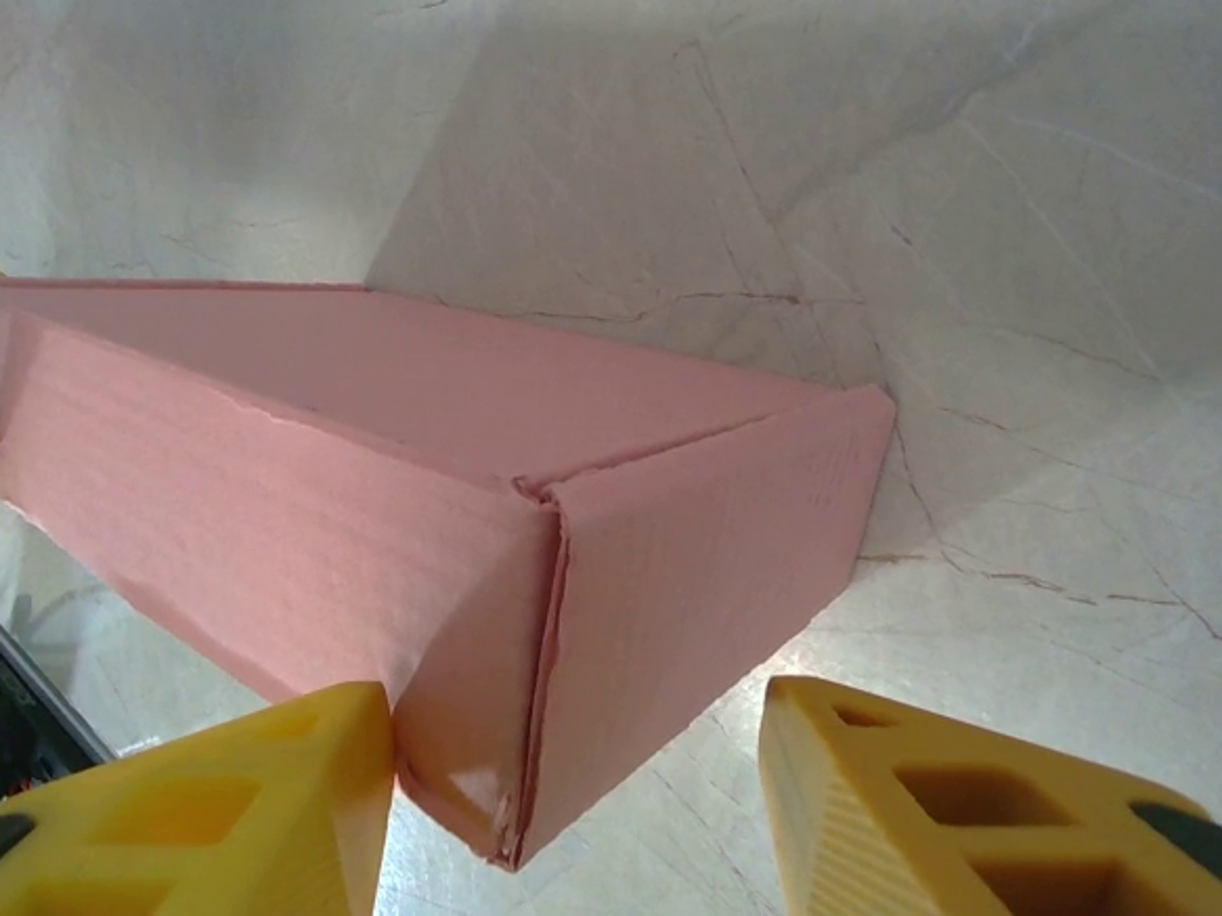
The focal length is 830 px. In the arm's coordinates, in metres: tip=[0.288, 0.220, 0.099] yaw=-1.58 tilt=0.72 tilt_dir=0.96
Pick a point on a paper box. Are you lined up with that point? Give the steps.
Paper box: pixel (552, 533)
Spot straight below the gripper: (575, 726)
Offset right in the picture: about 0.006 m, after correcting for the viewing angle (in raw pixels, the point is left of the landing spot)
Offset up in the picture: about 0.025 m
Picture right, in the arm's axes = (cos(yaw), sin(yaw)) = (cos(-1.58), sin(-1.58)) = (-0.009, -1.000)
Picture up, in the arm's axes = (-sin(yaw), cos(yaw)) = (1.000, -0.009)
Move = offset right * picture right + offset up * picture up = 0.006 * (-0.009, -1.000) + 0.025 * (1.000, -0.009) = (0.025, -0.006) m
Target = tip + move = (0.288, 0.220) + (0.025, -0.006) = (0.313, 0.214) m
Length of the move = sqrt(0.025^2 + (-0.006)^2) = 0.026 m
Lined up (within 0.02 m)? 0.026 >= 0.02, so no
